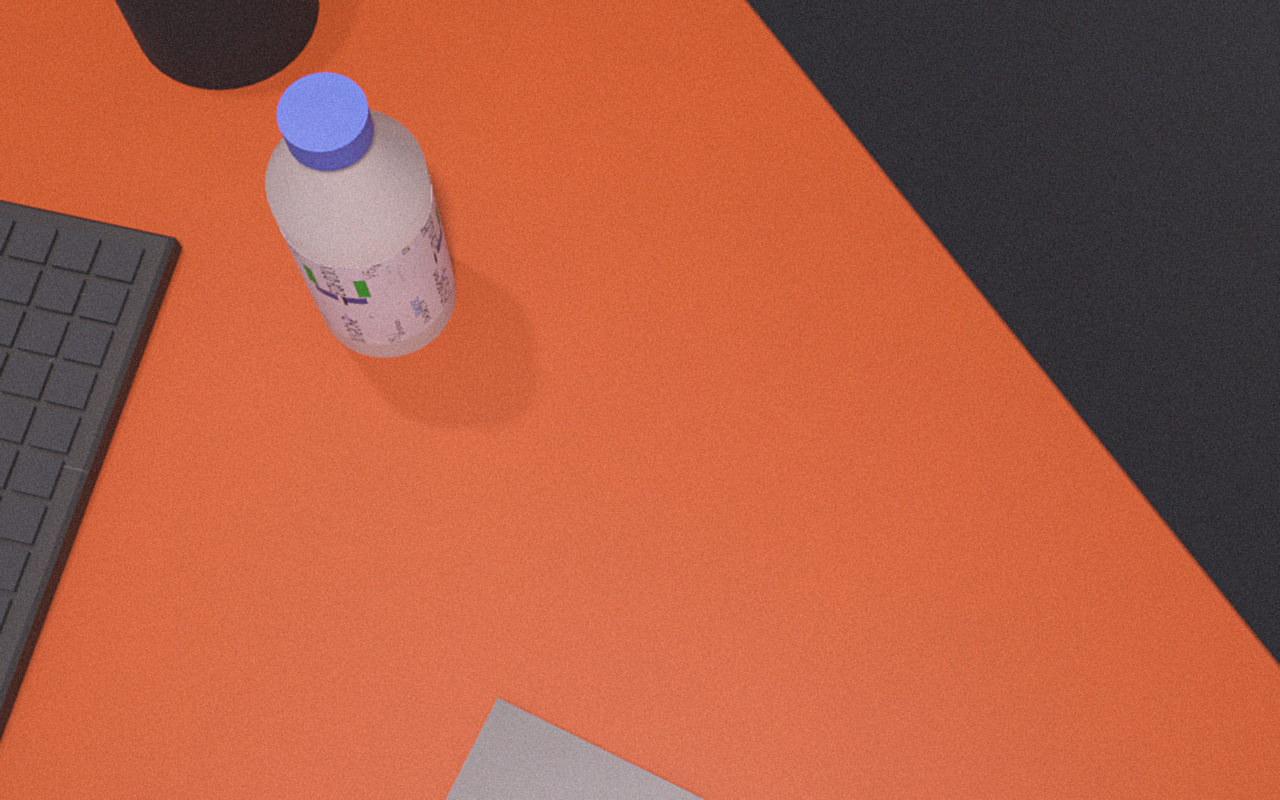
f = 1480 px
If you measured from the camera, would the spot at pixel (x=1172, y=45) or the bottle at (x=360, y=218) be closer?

the bottle at (x=360, y=218)

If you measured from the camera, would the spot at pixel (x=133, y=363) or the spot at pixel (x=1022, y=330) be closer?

the spot at pixel (x=133, y=363)

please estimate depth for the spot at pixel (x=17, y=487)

about 578 mm

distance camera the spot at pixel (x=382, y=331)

about 590 mm

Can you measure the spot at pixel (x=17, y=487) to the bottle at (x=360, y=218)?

about 188 mm

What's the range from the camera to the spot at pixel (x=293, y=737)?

about 563 mm

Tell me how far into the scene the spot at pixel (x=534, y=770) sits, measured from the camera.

about 556 mm

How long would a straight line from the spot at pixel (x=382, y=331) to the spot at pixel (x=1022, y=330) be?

about 717 mm

